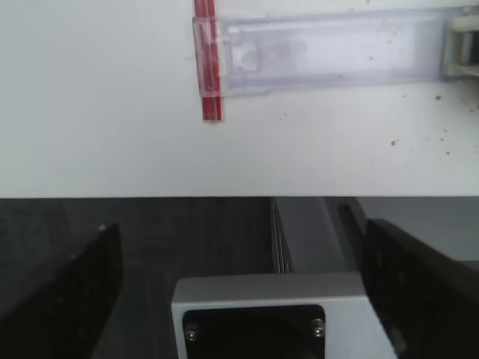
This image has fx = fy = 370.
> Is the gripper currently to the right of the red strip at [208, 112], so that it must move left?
yes
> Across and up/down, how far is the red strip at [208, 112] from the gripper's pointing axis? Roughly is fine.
left: 1 inch; up: 1 inch
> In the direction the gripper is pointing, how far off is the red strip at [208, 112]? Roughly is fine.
approx. 4 inches
